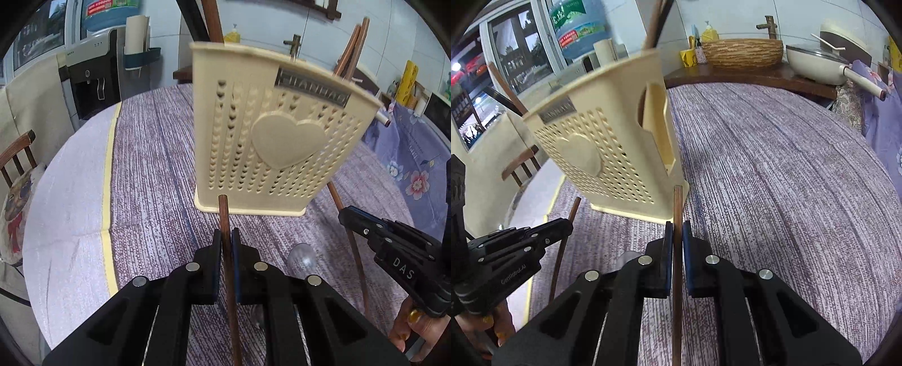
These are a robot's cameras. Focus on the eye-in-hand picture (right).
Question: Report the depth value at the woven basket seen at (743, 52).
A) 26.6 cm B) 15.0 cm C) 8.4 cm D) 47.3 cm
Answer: D) 47.3 cm

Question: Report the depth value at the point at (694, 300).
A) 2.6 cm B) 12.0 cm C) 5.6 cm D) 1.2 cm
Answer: B) 12.0 cm

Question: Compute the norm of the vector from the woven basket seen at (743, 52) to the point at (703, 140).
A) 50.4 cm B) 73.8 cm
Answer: A) 50.4 cm

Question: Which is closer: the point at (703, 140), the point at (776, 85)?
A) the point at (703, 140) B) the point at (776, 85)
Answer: A) the point at (703, 140)

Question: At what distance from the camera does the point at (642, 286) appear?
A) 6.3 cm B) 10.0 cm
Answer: A) 6.3 cm

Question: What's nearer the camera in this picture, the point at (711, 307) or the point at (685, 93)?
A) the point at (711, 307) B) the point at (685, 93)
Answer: A) the point at (711, 307)

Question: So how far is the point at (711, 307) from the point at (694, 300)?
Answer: 1.5 cm

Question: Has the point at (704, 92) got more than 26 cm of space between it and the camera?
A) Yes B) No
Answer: A) Yes

